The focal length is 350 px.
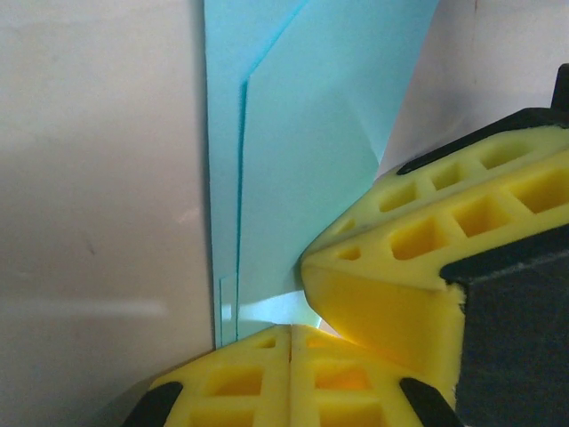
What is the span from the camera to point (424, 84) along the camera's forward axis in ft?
0.328

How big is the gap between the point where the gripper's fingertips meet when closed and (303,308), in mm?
10

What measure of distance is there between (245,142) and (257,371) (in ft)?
0.150

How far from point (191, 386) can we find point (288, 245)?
0.035 meters

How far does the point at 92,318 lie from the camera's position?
59 mm

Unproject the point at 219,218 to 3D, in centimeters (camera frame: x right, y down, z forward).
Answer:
(-1.3, 0.1, 6.8)

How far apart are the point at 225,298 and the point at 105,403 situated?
0.029 m

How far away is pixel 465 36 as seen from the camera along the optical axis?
10.6 cm

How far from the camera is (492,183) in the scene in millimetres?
71

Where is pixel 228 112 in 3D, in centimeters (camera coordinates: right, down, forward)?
(-1.0, -1.8, 6.3)

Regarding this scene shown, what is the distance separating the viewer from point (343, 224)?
0.087 metres

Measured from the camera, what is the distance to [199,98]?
6.0 centimetres

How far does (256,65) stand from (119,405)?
0.070 m

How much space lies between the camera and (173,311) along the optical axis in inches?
2.71

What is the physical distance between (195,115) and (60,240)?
29 mm

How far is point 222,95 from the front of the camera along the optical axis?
2.42 inches

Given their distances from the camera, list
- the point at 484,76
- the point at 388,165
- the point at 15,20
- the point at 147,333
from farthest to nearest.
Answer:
1. the point at 484,76
2. the point at 388,165
3. the point at 147,333
4. the point at 15,20

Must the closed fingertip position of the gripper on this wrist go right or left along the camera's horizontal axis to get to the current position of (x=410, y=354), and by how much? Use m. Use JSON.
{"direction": "right", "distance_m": 0.022}

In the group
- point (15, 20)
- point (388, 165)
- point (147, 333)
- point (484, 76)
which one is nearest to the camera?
point (15, 20)

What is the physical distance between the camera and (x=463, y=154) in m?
0.086

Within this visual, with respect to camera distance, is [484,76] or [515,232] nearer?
[515,232]

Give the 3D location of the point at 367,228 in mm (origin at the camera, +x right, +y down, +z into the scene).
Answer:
(19, 4, 81)

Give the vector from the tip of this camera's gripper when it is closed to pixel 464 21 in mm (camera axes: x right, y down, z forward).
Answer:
(52, -92, 10)

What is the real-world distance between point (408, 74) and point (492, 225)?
47 millimetres

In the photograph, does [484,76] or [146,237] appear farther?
[484,76]

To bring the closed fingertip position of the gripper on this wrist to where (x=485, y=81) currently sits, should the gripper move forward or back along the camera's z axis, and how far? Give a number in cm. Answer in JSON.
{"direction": "forward", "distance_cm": 2.9}

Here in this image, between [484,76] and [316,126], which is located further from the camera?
[484,76]
